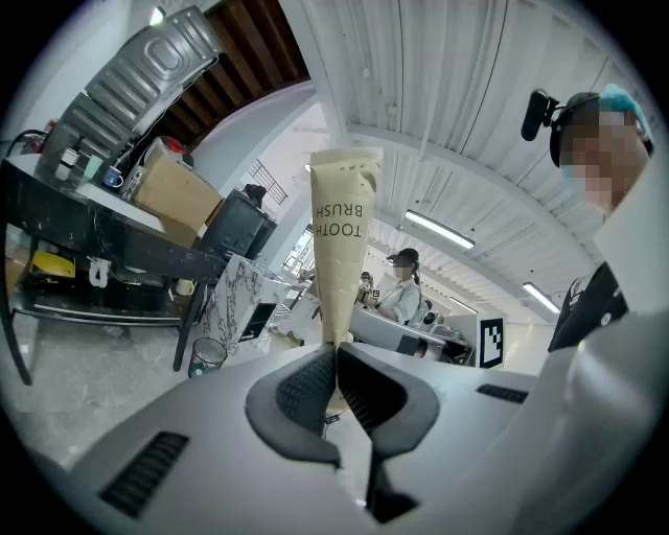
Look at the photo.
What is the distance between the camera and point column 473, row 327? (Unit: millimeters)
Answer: About 117 millimeters.
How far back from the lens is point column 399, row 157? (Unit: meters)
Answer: Maybe 1.770 meters.
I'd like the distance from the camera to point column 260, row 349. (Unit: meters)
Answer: Around 1.499 meters.
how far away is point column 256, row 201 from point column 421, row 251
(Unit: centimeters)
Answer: approx 381.4 centimeters
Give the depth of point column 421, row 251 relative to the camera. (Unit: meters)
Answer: I'd say 3.745 meters.
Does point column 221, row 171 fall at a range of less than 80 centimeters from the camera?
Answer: nope
